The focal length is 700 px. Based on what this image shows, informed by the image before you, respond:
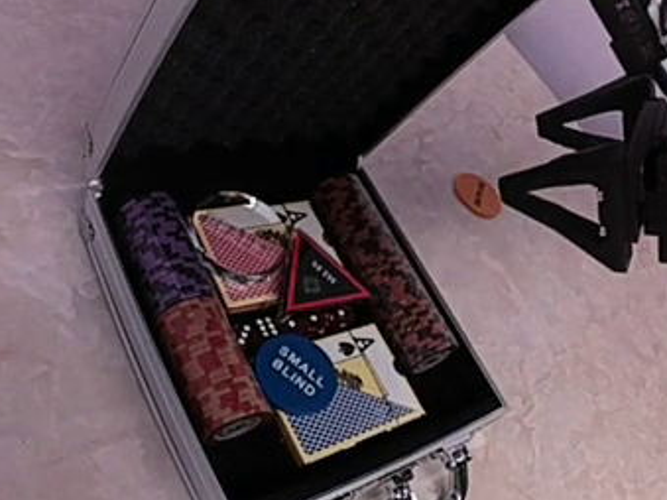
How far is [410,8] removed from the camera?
13.50 inches

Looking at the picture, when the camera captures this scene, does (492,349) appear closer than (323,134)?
No

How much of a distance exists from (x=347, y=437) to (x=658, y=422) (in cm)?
32.4

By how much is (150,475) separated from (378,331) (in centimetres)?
16.5

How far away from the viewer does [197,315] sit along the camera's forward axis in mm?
349

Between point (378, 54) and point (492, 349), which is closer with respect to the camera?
point (378, 54)

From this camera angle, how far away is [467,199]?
0.59 metres

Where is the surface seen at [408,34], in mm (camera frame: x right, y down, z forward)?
(40, -117, 364)

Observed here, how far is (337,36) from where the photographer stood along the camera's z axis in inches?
13.69

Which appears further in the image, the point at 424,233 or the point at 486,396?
the point at 424,233

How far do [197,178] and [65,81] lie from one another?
139mm

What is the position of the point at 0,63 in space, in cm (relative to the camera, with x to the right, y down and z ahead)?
(-23.5, -13.0, 44.1)

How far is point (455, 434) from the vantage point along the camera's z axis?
39.3 cm

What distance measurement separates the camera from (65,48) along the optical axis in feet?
1.57

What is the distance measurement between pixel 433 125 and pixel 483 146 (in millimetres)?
57

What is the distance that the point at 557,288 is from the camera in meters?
0.58

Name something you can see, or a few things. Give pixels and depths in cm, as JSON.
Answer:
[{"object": "orange disc", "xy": [477, 195], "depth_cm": 60.5}]

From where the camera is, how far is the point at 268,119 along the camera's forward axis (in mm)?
406
